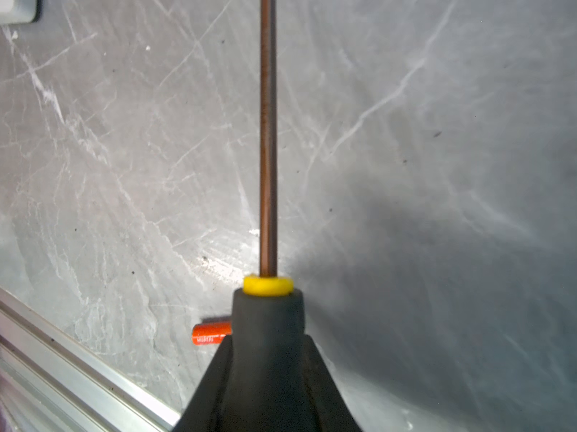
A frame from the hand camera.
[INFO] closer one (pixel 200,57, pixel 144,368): pixel 200,57
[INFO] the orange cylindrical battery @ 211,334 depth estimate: 129 millimetres
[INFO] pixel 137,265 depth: 151 millimetres
